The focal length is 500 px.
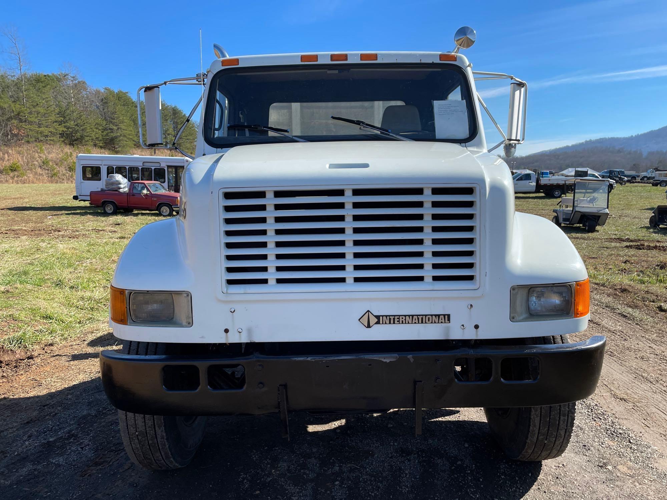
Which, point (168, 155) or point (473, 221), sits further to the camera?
point (168, 155)

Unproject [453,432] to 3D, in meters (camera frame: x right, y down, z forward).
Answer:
(0.83, 1.26, 3.43)

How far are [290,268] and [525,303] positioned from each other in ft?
3.78

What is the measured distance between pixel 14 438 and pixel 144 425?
138cm

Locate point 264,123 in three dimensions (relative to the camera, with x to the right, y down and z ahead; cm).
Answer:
(-51, -94, 370)

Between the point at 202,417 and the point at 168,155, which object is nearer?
the point at 202,417

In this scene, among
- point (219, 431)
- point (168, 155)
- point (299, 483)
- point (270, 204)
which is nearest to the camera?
point (270, 204)

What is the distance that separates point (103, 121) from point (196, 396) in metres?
80.3

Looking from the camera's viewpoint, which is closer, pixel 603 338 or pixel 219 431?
pixel 603 338

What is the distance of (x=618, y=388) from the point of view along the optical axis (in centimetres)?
410

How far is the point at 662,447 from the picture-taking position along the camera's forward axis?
10.4 ft

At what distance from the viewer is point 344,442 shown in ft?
10.9

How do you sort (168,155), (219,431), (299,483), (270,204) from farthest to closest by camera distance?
(168,155) → (219,431) → (299,483) → (270,204)

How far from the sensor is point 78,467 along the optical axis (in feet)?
9.91

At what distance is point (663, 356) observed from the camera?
15.8ft

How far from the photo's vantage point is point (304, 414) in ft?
12.2

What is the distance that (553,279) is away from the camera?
239 centimetres

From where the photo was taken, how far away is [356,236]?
92.8 inches

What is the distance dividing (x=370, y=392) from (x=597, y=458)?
1.72m

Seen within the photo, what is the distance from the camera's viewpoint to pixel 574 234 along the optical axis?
13.8m

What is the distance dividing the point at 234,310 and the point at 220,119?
1.80 metres

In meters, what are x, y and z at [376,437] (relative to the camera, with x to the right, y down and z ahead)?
(0.29, 1.27, 3.38)

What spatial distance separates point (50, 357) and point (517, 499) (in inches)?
177
